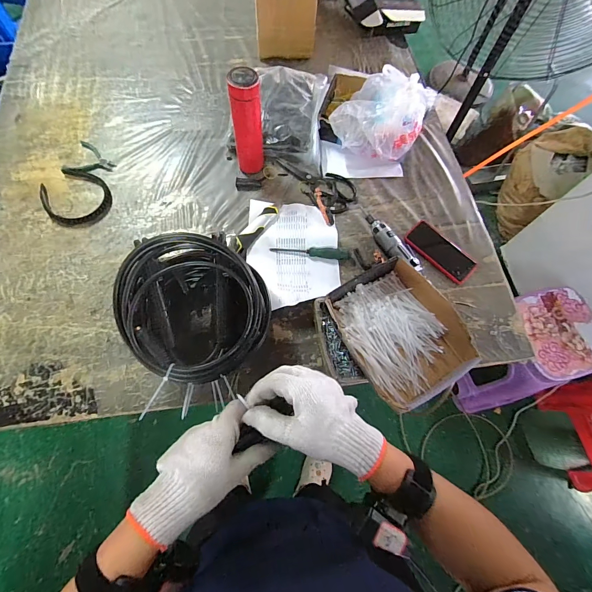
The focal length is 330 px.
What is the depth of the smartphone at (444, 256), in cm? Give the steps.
Opposite edges: (410, 229), (468, 276)
Physical size parallel to the image plane ~ 17.8 cm
Size in the image = sqrt((468 - 410)**2 + (276 - 229)**2) = 75 px
Distance from the camera = focal length * physical size / size in the image = 330 * 17.8 / 75 = 78.3 cm
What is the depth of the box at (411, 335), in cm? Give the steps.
Opposite edges: (365, 272), (443, 392)
Physical size parallel to the image plane ~ 27.0 cm
Size in the image = sqrt((443 - 365)**2 + (392 - 272)**2) = 143 px
Distance from the camera = focal length * physical size / size in the image = 330 * 27.0 / 143 = 62.3 cm
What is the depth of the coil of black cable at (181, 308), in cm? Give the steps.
Opposite edges: (112, 308), (270, 308)
Physical size parallel to the image plane ~ 26.8 cm
Size in the image = 270 - 112 = 158 px
Distance from the camera = focal length * physical size / size in the image = 330 * 26.8 / 158 = 56.0 cm
